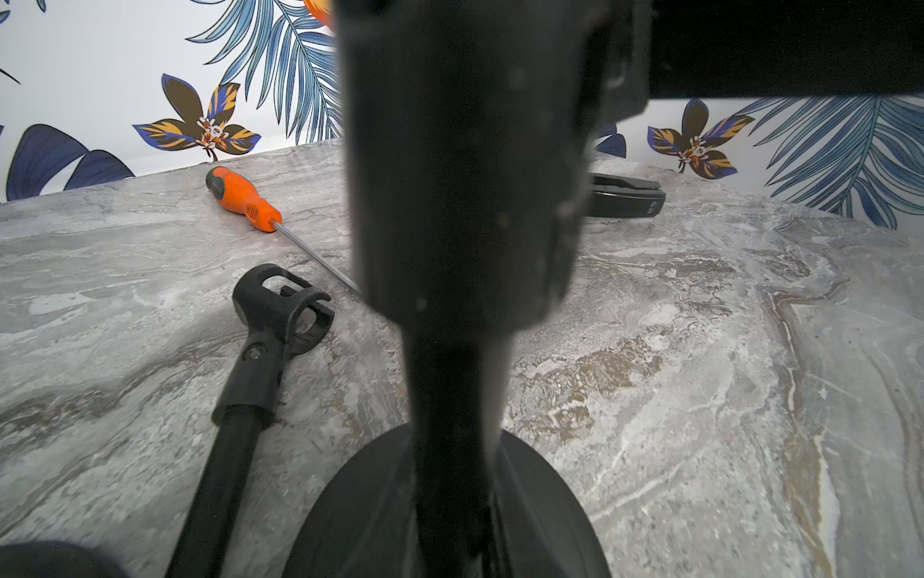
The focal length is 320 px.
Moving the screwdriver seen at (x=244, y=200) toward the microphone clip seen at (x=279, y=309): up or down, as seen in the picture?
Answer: down
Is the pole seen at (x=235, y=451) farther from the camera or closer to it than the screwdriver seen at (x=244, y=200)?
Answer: closer
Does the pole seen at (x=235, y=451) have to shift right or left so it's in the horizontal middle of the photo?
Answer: right
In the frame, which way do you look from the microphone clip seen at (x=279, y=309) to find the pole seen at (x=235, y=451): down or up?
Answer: down
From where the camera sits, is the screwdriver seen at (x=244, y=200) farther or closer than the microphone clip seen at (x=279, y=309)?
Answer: farther
